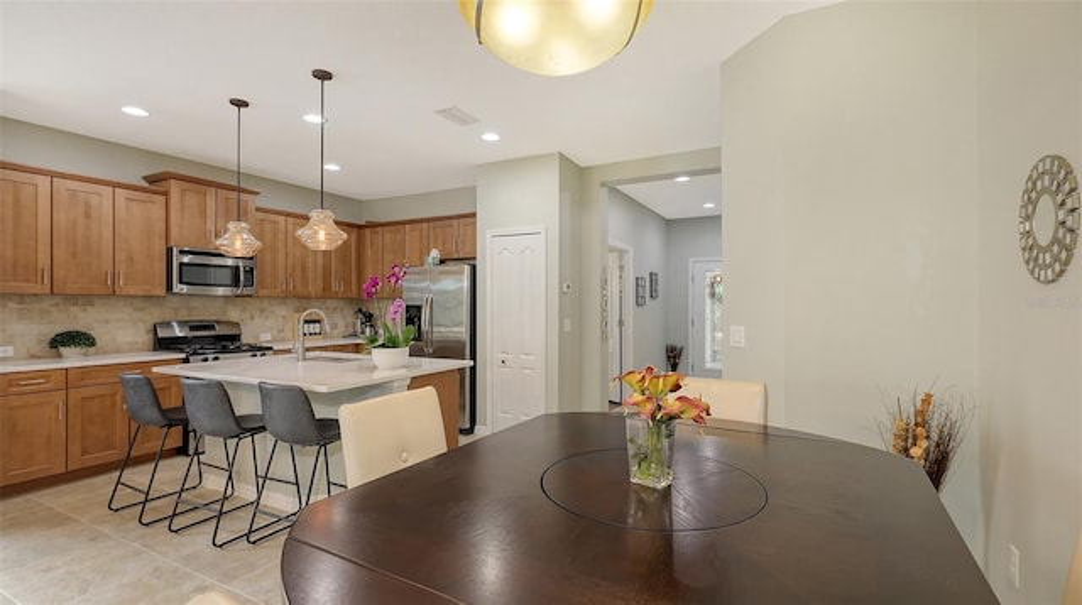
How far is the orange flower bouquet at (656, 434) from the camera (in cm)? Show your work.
Edge pixels: (655, 367), (655, 489)
Real span ≈ 31.3 cm
Span in pixels = 489 - 367 = 122 px
Focal length ≈ 500 px
Depth = focal length * real span / span in pixels = 500 * 31.3 / 122 = 128.3 cm
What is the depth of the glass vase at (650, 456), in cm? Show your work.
Edge pixels: (649, 420), (649, 488)
Real span ≈ 17.5 cm
Span in pixels = 488 - 420 = 68 px
Depth = focal length * real span / span in pixels = 500 * 17.5 / 68 = 128.7 cm
